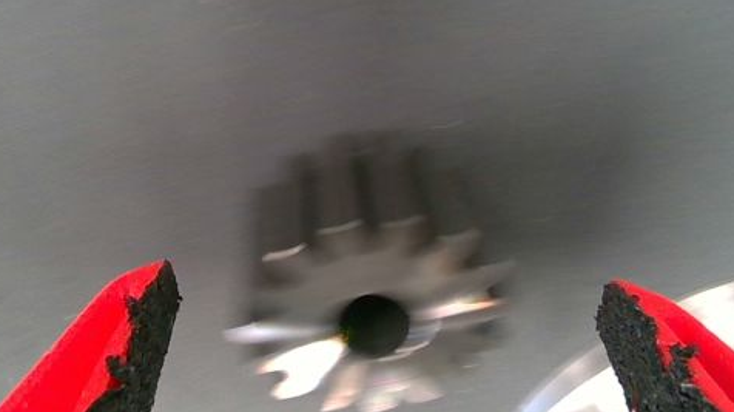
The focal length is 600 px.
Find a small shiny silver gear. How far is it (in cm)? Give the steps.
Pixel: (373, 297)
Edge pixels: (342, 407), (405, 148)
Size in the image = √((405 − 342)² + (407 − 148)²) = 267 px
True size ≈ 4.5 cm
Depth = focal length × true size ÷ size in the image = 600 × 4.5 ÷ 267 = 10.1 cm
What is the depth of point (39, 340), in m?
0.121
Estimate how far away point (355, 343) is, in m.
0.094
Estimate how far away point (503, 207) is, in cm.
11.0
